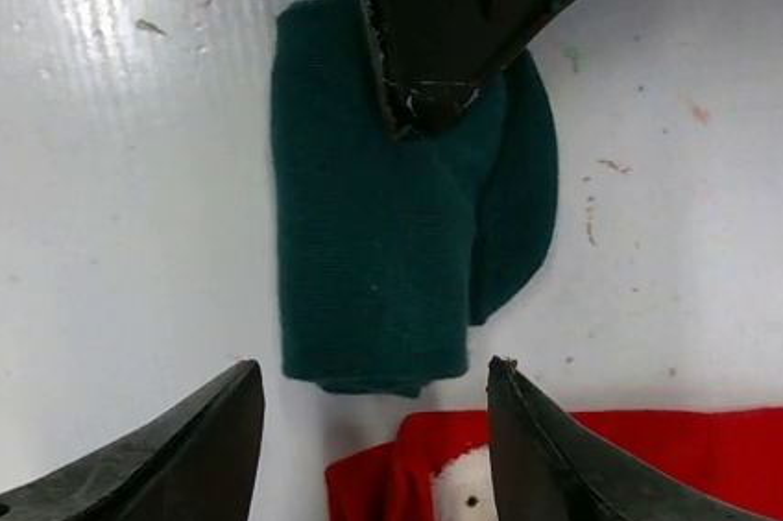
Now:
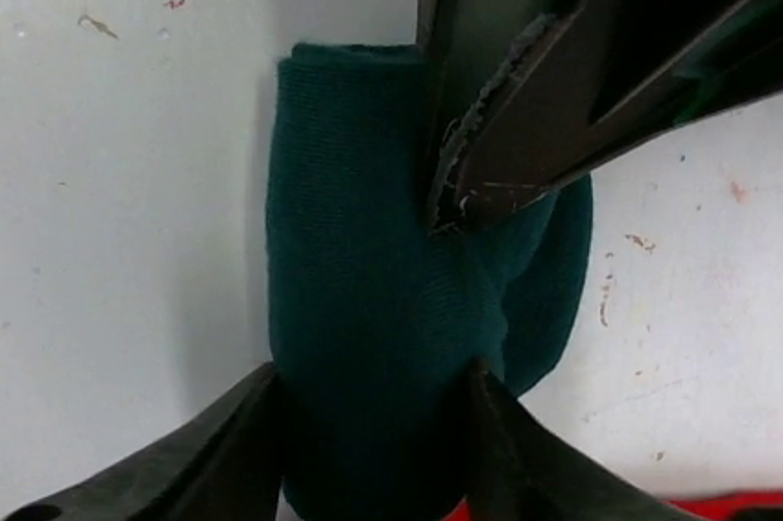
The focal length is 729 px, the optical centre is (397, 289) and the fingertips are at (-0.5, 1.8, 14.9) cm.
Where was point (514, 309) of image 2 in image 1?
[488, 216]
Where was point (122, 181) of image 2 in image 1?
[174, 143]
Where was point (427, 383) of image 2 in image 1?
[406, 275]
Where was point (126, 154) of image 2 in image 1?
[175, 121]
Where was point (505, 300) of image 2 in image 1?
[477, 206]
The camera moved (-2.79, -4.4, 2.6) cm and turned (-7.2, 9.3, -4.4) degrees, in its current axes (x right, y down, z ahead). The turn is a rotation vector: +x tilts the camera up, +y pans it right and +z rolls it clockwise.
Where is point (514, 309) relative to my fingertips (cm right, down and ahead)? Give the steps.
Same point in image 1: (488, 216)
Lens distortion: small
Corrected for the turn = (488, 216) rotated by (7.2, -9.3, 4.4) degrees = (379, 125)
Shift in y = 125 - 309 = -184 px
Pixels from centre = 125 - 289 = -164 px
Depth = (focal length · move down - pixels from centre · move ahead) / shift = (729 · (-4.4) - (-164) · 2.6) / (-184) = (-3207.6 - (-426.4)) / (-184) = -2781.2 / (-184) = 15.1 cm
Right of the camera = (x - centre x) · depth / focal length = (514 - 397) · 15.1 / 729 = 2.4 cm
Down from the camera = (y - centre y) · depth / focal length = (309 - 289) · 15.1 / 729 = 0.4 cm
Offset = (right, down, depth) - fingertips = (2.4, 0.4, 15.1) - (-0.5, 1.8, 14.9) = (2.9, -1.4, 0.2) cm
Would the fingertips close on that exact spot? maybe
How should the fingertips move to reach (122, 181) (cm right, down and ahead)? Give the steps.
Same point in image 1: (174, 143)
Lens distortion: small
Corrected for the turn = (174, 143) rotated by (7.2, -9.3, 4.4) degrees = (42, 8)
Shift in y = 8 - 181 = -173 px
Pixels from centre = 8 - 289 = -281 px
Depth = (focal length · move down - pixels from centre · move ahead) / shift = (729 · (-4.4) - (-281) · 2.6) / (-173) = (-3207.6 - (-730.6)) / (-173) = -2477 / (-173) = 14.3 cm
Right of the camera = (x - centre x) · depth / focal length = (122 - 397) · 14.3 / 729 = -5.4 cm
Down from the camera = (y - centre y) · depth / focal length = (181 - 289) · 14.3 / 729 = -2.1 cm
Offset = (right, down, depth) - fingertips = (-5.4, -2.1, 14.3) - (-0.5, 1.8, 14.9) = (-4.9, -3.9, -0.6) cm
Would the fingertips close on that exact spot? no
